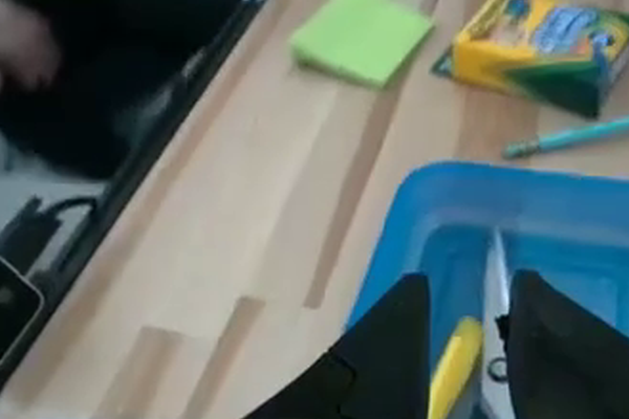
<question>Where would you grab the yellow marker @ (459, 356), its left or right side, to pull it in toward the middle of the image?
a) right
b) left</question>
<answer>b</answer>
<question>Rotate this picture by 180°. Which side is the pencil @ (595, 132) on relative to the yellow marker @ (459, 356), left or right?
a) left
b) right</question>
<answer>a</answer>
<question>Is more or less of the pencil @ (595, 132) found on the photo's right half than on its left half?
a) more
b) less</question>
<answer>a</answer>
